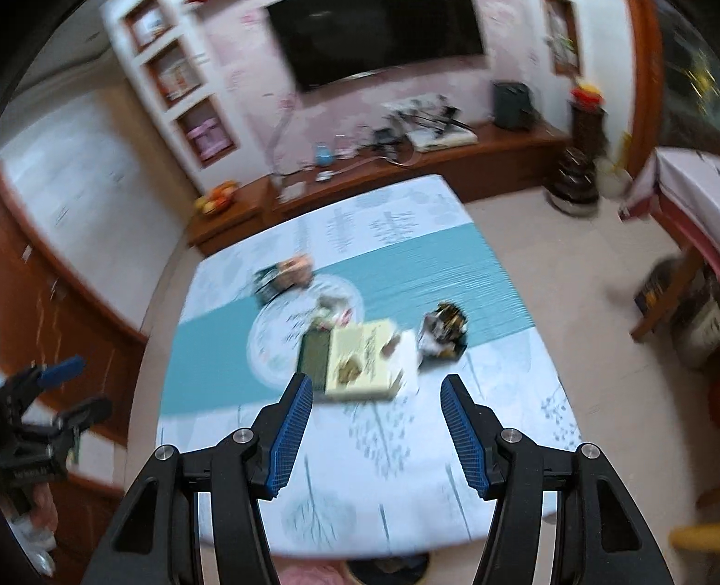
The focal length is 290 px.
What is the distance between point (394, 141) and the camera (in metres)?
1.547

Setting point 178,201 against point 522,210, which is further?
point 178,201

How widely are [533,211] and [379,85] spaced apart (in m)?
1.264

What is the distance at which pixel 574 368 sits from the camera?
89.0 centimetres

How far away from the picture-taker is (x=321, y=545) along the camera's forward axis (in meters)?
0.245

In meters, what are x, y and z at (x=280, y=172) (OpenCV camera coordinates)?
(-0.558, -0.835, 1.798)

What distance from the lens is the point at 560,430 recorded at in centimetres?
25.8

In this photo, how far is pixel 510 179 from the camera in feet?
5.167

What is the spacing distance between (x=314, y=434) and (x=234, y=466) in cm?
32.0

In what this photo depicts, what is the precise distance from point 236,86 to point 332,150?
80.5cm

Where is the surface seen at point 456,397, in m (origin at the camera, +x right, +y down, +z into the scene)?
(0.034, 0.037, 0.092)

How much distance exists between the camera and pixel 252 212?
135.7cm

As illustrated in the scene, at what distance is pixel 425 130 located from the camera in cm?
157.4

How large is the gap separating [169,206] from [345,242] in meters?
3.185

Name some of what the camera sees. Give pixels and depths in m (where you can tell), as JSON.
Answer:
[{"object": "flat chocolate box", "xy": [359, 359], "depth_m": 0.361}, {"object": "bin", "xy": [387, 567]}, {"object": "crumpled dark wrapper ball", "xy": [444, 329], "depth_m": 0.333}, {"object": "green-and-brown carton", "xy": [283, 274], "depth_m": 0.508}, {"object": "crumpled green wrapper", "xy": [331, 313], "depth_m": 0.453}]

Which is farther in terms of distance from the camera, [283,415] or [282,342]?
[282,342]

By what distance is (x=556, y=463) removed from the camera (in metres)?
0.057

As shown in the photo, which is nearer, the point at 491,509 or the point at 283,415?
the point at 283,415
